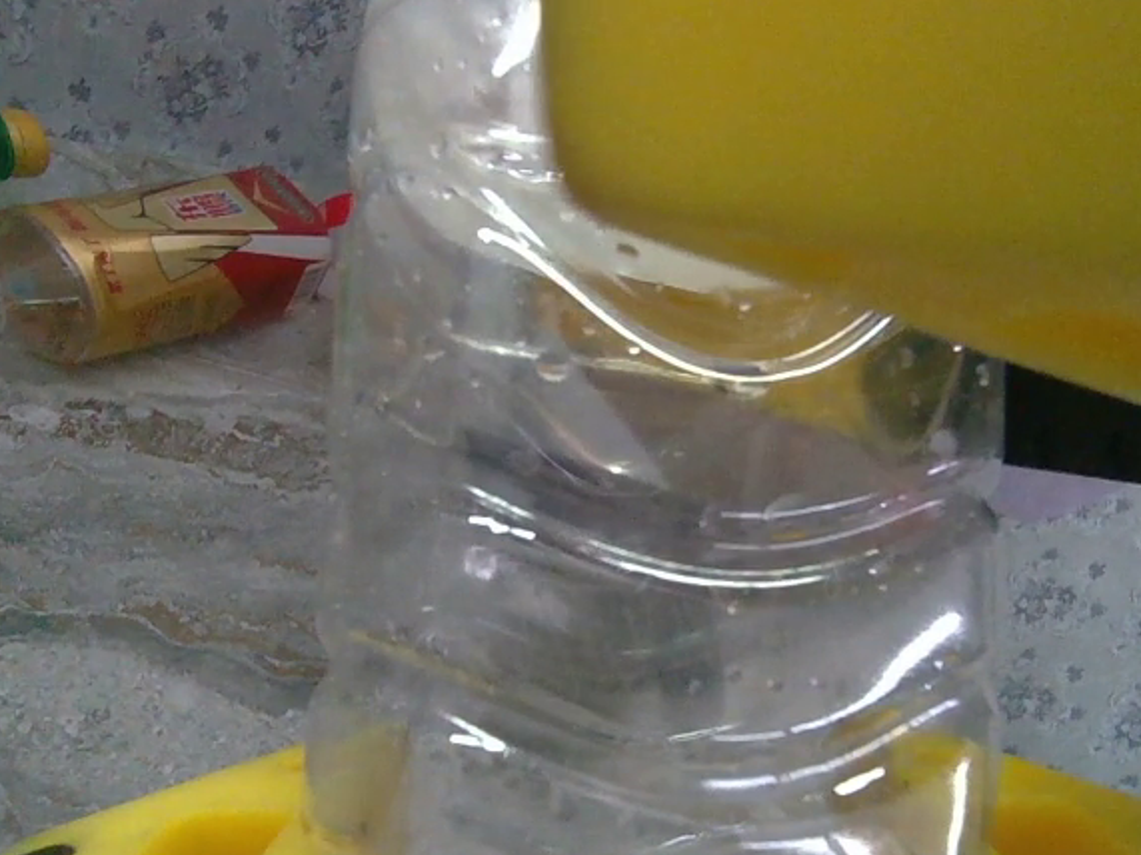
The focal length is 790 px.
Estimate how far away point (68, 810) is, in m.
0.246
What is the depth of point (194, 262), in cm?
34.7
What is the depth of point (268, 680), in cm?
31.1
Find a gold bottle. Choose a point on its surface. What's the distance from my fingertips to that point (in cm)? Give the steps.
Where the fingertips would meet: pixel (618, 765), depth ≈ 9.3 cm
Gold bottle: pixel (138, 260), depth ≈ 32.4 cm
Forward = object depth - fingertip depth = 32.4 - 9.3 = 23.1 cm
Right of the fingertips ≈ -19.7 cm
Down from the fingertips ≈ -12.3 cm
Total distance = sqrt(forward^2 + right^2 + down^2) = sqrt(23.1^2 + (-19.7)^2 + (-12.3)^2) = 32.8 cm
